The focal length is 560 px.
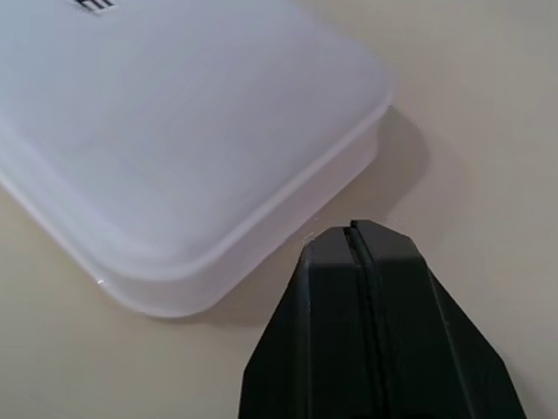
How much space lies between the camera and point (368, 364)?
61mm

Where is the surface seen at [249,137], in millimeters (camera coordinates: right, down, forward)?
(-6, -14, 108)

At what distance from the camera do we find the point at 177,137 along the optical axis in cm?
10.7

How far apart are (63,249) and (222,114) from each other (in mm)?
45

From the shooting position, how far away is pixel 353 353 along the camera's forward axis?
0.202 ft

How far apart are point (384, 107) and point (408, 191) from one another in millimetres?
27

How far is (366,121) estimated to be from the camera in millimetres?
116

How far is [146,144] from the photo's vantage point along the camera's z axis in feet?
0.35

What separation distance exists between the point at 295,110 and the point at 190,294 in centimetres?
4.2

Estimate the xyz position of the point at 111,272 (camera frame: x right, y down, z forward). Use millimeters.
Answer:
(-30, 11, 102)

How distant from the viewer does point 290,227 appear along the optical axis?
0.12 metres

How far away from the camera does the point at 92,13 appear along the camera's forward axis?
123mm

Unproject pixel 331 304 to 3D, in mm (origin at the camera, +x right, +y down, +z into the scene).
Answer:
(6, 11, 67)

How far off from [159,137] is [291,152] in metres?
0.03

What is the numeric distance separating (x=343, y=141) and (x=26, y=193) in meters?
0.07

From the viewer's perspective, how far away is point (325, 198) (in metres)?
0.13

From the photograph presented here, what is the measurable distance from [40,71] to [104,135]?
2.2 centimetres

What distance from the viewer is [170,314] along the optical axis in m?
0.11
